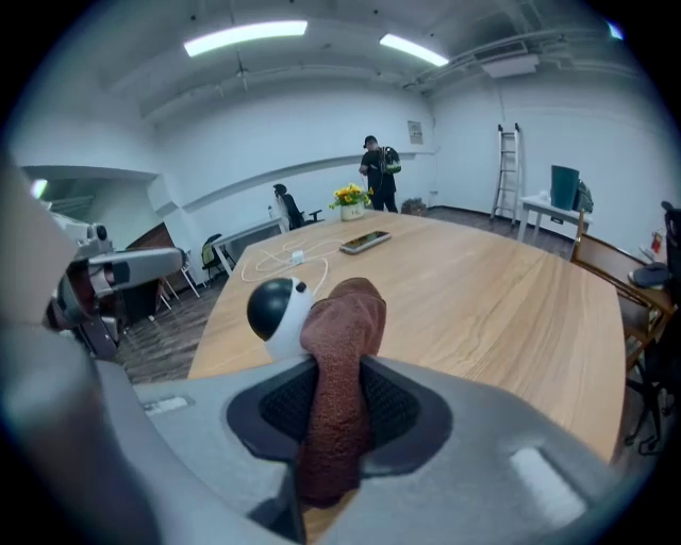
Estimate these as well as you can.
Please determine how far apart the point at <269, 228> and the point at <275, 141> are. Use metres. Just the number. 1.54
Find the distance between the point at <262, 177> and the camera. Use metres. Just the number. 2.33
How far apart are the point at <374, 150> and the point at <247, 313> in real space, point to point, in metres? Just the number. 2.83
